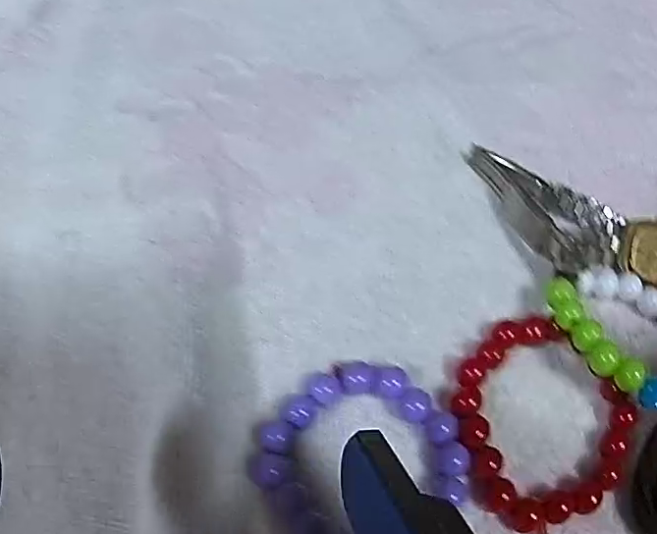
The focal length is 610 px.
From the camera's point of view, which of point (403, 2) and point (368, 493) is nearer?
point (368, 493)

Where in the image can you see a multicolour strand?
(594,343)

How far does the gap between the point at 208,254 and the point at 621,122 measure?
195 millimetres

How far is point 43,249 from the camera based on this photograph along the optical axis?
0.192 m

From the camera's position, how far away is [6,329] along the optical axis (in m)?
0.173

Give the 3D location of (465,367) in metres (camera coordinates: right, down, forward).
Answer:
(0.039, 0.027, 0.165)

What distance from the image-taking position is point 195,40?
10.85 inches

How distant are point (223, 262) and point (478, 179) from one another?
0.323 ft

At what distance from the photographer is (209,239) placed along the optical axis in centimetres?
19.3

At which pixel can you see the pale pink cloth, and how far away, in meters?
(68, 122), 0.233 meters

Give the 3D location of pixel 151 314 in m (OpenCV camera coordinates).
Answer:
(-0.053, 0.014, 0.176)

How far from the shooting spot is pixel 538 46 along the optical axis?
0.285m

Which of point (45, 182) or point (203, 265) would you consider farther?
point (45, 182)

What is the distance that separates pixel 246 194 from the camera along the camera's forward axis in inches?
8.08

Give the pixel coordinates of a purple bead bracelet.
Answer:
(353, 385)

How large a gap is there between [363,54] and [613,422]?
18.9cm

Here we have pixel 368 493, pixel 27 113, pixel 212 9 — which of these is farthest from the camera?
pixel 212 9

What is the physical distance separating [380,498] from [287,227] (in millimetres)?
114

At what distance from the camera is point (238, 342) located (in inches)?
6.77

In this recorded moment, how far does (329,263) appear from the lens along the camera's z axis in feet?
0.625
